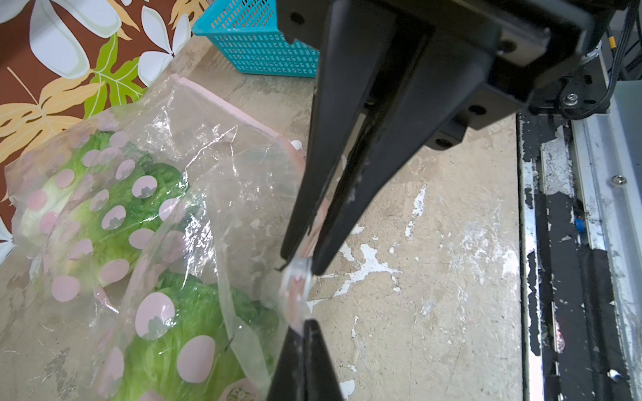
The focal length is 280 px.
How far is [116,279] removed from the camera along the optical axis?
0.286m

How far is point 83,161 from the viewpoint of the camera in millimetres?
365

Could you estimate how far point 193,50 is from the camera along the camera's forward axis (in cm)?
64.1

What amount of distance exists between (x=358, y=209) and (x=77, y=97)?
2.260 ft

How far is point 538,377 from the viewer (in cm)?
23.0

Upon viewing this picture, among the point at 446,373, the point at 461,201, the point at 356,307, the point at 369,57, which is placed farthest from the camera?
the point at 461,201

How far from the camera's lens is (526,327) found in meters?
0.245

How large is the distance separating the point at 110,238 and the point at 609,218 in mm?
476

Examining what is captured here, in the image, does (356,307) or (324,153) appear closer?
(324,153)

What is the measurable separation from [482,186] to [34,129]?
723mm

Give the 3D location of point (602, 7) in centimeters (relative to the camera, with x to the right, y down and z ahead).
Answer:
(27.5, -17.8, 27.4)

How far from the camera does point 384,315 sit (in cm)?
27.2

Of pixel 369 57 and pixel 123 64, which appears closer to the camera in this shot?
pixel 369 57

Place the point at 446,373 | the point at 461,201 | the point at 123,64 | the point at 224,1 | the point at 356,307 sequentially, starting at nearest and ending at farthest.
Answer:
the point at 446,373 → the point at 356,307 → the point at 461,201 → the point at 224,1 → the point at 123,64

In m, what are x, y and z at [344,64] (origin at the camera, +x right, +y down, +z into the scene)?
(0.007, -0.038, 0.081)

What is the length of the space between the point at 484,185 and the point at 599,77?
0.190m

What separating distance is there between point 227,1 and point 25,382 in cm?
61.3

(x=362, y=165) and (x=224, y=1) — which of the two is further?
(x=224, y=1)

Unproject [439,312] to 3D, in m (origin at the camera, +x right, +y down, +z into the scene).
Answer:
(0.106, 0.093, 0.264)

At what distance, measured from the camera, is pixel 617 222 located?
0.863ft

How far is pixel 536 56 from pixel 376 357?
24.2 cm

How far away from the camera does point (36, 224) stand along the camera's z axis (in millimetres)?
336

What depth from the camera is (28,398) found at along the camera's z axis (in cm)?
31.1
